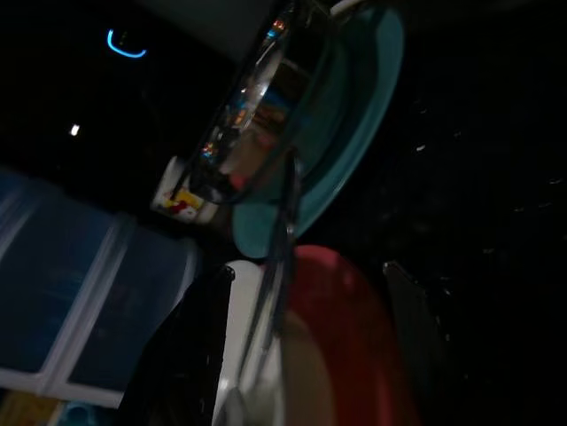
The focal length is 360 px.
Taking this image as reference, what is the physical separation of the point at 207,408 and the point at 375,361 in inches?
3.18

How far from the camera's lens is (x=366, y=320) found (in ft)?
0.494

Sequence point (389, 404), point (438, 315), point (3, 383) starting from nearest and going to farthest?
point (438, 315), point (389, 404), point (3, 383)

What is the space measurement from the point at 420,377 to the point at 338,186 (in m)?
0.158

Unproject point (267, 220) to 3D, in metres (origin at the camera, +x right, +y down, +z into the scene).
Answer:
(-0.017, 0.006, 0.305)

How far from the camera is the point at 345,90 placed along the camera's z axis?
0.251m

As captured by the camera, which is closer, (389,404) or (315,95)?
(389,404)

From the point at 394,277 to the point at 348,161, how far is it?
0.459 ft

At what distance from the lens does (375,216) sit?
0.203 m

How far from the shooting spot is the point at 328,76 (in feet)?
0.781

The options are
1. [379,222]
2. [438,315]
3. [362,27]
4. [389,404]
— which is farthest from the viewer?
[362,27]

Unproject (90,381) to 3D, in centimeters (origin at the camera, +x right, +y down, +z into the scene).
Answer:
(-22.0, 18.8, 39.9)

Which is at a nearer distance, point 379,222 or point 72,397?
point 379,222

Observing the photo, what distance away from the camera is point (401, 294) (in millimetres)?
94

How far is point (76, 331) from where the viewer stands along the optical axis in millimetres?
382

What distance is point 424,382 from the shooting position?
0.075 meters

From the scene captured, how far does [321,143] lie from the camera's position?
0.251m

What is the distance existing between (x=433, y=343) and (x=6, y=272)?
43.2cm

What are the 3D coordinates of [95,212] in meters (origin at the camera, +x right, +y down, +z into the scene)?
(-0.275, -0.001, 0.512)

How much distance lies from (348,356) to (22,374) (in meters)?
0.387

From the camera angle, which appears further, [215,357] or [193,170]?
[193,170]

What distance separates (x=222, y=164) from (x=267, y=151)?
0.032 metres

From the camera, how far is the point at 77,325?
38.1 centimetres
